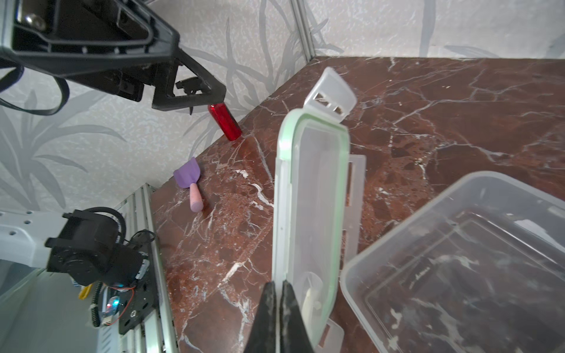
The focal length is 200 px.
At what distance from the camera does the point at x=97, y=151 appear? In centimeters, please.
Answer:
54.9 cm
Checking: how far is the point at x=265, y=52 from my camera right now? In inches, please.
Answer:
27.2 in
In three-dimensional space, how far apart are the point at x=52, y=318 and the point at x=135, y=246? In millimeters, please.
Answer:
219 mm
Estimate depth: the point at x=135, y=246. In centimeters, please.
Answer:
44.2 cm
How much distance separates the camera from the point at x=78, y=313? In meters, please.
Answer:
0.403 m
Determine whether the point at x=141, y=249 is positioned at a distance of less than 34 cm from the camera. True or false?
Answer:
false
